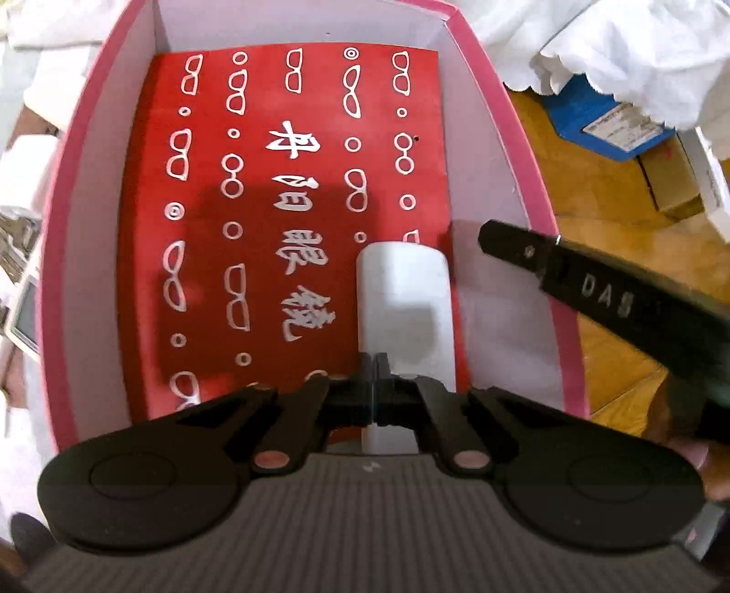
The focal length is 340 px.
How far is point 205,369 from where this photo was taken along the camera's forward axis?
139 mm

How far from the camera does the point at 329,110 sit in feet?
0.620

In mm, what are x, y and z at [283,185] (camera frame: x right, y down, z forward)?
(-46, -53, 174)

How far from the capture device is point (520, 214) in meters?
0.154

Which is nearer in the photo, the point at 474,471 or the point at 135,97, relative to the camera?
the point at 474,471

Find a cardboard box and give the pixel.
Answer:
(671,178)

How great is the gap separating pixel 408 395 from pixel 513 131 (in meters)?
0.138

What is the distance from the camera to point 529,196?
148mm

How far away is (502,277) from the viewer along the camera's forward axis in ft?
0.549

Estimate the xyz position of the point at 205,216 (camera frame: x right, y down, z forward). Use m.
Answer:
(-0.081, -0.033, 0.154)

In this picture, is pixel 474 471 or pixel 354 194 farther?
pixel 354 194

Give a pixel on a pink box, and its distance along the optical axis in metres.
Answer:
[539, 192], 0.142 metres

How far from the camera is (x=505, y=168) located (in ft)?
0.526

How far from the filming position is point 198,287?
5.73 inches

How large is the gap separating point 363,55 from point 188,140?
12.2cm

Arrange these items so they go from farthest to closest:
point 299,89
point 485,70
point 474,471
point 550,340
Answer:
point 299,89 > point 485,70 > point 550,340 > point 474,471

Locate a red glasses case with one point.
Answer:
[283,192]

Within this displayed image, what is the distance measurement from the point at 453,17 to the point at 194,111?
0.178 meters

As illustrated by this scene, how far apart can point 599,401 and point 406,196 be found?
280mm

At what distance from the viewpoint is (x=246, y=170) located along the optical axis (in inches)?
6.57
